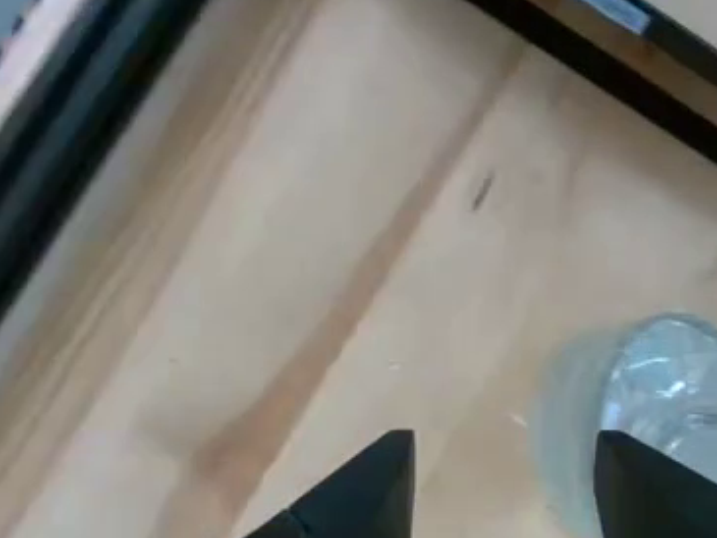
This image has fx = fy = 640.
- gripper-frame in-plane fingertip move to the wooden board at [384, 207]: 3 centimeters to the left; 3 centimeters up
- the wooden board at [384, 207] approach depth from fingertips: 11 centimeters
